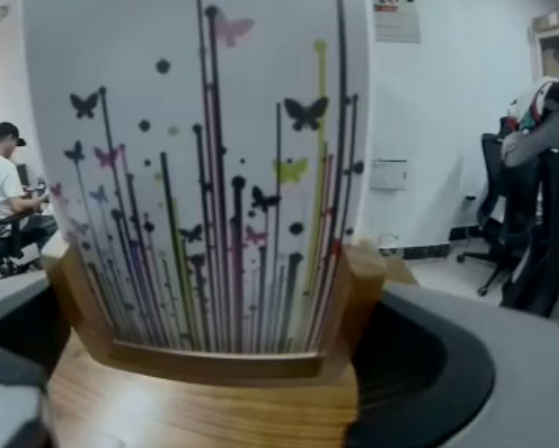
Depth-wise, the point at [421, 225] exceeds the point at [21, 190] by 92 cm.
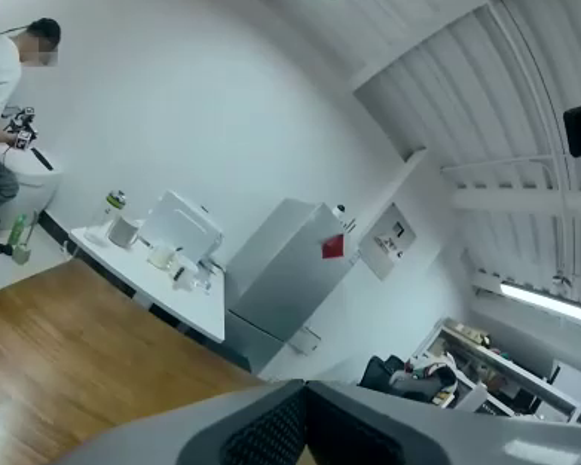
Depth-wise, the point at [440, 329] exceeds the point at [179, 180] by 78 cm.
